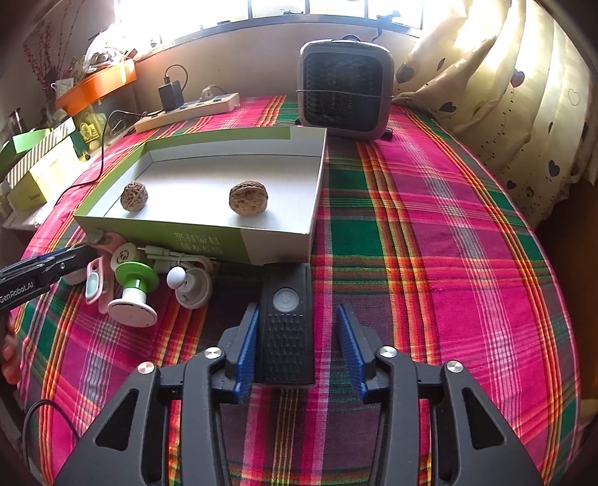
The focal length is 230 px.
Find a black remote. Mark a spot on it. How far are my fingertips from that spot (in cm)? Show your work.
Where the fingertips would meet: pixel (299, 314), depth ≈ 12.9 cm
Black remote: pixel (286, 329), depth ≈ 10.4 cm
Ahead = object depth - fingertip depth = 10.4 - 12.9 = -2.5 cm
Right of the fingertips ≈ -0.6 cm
Down from the fingertips ≈ 0.1 cm
Straight-line distance = √(ahead² + right² + down²) = √((-2.5)² + (-0.6)² + 0.1²) = 2.6 cm
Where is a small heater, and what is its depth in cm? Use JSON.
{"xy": [346, 99], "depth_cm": 22.0}
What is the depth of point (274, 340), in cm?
10.1
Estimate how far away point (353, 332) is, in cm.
9.2
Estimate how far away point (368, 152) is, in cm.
24.1
